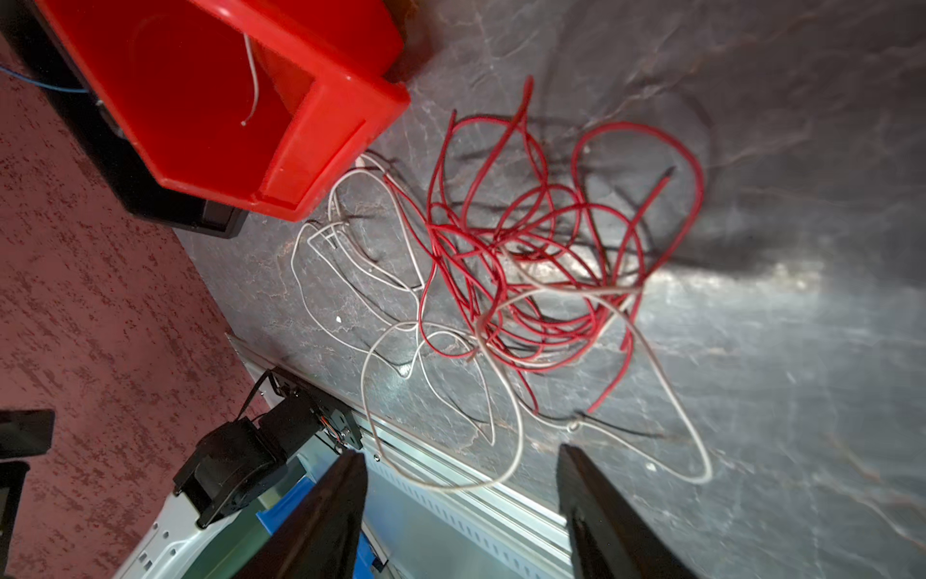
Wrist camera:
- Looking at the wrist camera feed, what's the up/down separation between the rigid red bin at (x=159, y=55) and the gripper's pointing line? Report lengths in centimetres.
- Up by 11.1 cm.
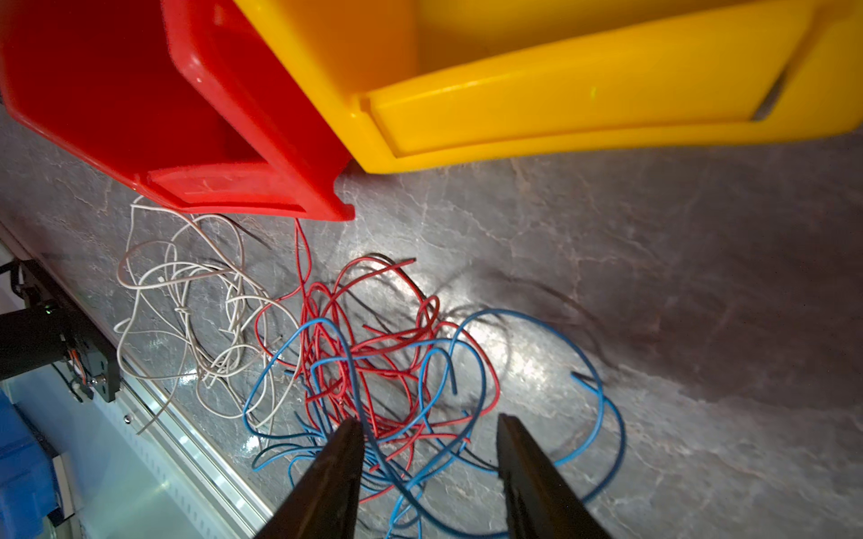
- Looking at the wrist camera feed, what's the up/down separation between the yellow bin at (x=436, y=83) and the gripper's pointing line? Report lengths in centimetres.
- Up by 9.2 cm.
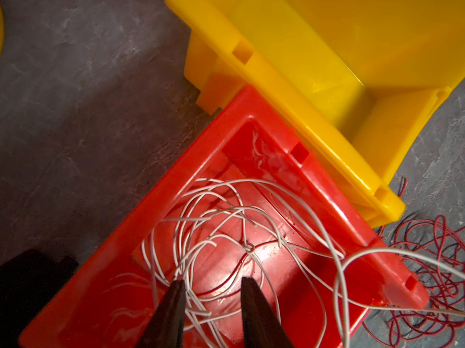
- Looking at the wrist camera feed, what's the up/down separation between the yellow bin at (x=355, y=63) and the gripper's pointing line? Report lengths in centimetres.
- Up by 8.8 cm.
